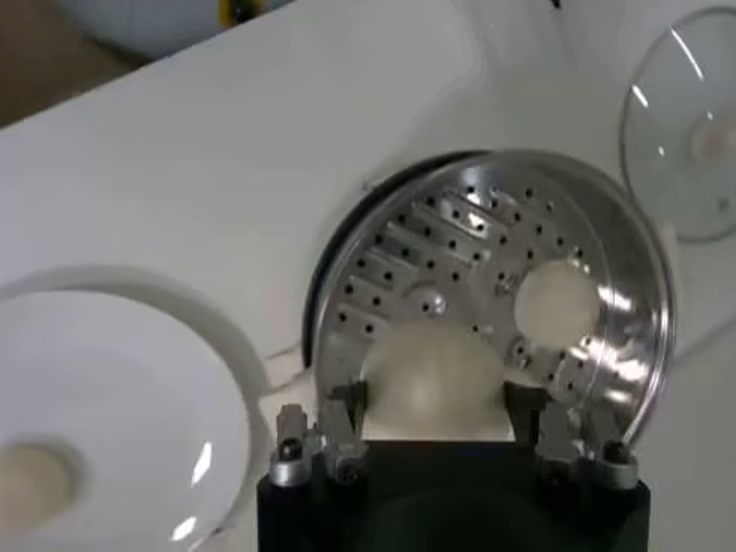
Input: Does the gap between the lens and point column 159, row 360 exceed 70 centimeters? Reply YES or NO.
Output: NO
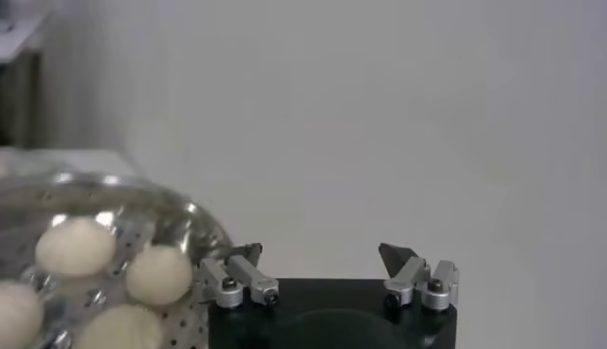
Input: Does the gap between the lens and point column 508, row 285 exceed 80 centimeters? Reply YES or NO.
Output: NO
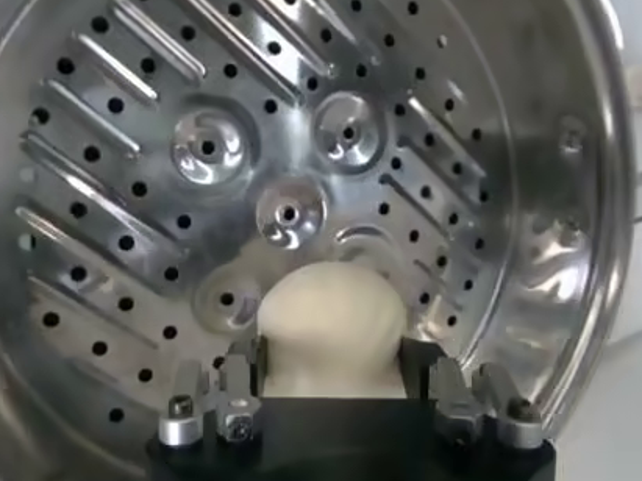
Input: Does the gap between the lens and point column 381, row 406 exceed 10 centimeters? Reply YES or NO.
Output: YES
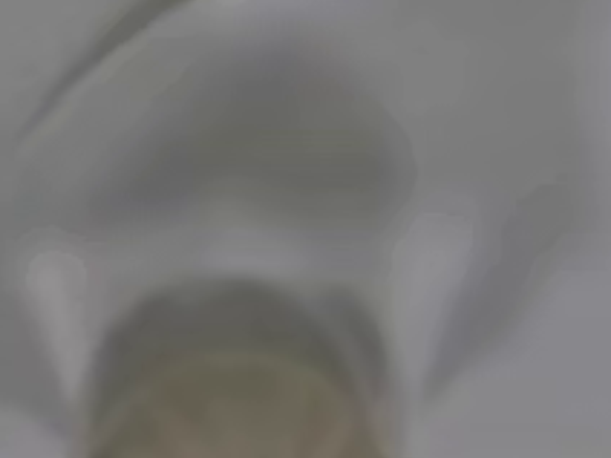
Input: Does the gap between the lens and point column 442, row 263 exceed 42 centimeters? Reply YES or NO.
Output: NO
